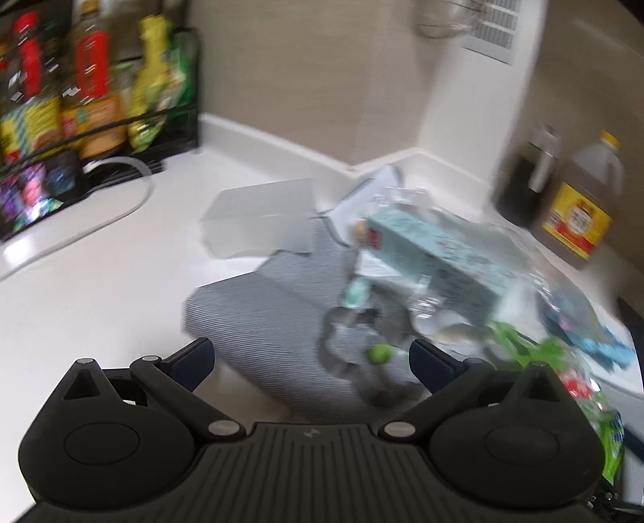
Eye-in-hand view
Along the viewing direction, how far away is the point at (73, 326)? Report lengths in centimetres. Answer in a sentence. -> From the viewpoint of this photo, the point at (73, 326) is 18.7 cm away.
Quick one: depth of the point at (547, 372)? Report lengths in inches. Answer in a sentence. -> The point at (547, 372) appears at a camera distance of 3.0 in.
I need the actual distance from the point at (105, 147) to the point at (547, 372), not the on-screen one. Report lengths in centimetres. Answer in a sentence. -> Measured in 3D, the distance from the point at (105, 147) to the point at (547, 372) is 50.3 cm.
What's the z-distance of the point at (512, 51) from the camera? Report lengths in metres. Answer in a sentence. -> The camera is separated from the point at (512, 51) by 0.291 m.
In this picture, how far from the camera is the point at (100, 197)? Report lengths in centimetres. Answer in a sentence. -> The point at (100, 197) is at a depth of 32.6 cm.
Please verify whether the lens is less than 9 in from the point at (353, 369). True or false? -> true
